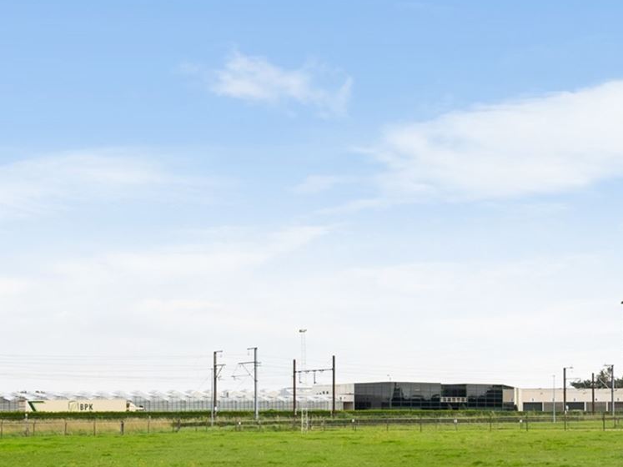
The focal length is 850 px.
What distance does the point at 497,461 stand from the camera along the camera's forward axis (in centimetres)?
2549

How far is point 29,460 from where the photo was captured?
27.7m

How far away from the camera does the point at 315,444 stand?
120 ft

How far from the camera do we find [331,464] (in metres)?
25.2

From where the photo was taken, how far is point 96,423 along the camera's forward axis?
57273 millimetres

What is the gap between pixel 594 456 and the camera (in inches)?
1071

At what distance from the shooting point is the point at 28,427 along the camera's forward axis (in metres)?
53.7

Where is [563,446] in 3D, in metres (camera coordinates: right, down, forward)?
(10.17, 8.63, 32.89)

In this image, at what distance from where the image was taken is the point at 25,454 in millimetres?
31183

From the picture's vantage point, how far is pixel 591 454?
2803 centimetres
